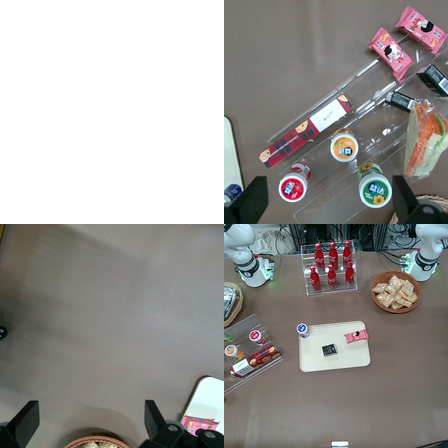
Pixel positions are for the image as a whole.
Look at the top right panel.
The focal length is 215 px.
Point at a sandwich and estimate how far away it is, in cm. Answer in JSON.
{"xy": [426, 143], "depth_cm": 34.9}
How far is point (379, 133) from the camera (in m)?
0.58
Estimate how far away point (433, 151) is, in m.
0.36
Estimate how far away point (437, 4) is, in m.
0.57
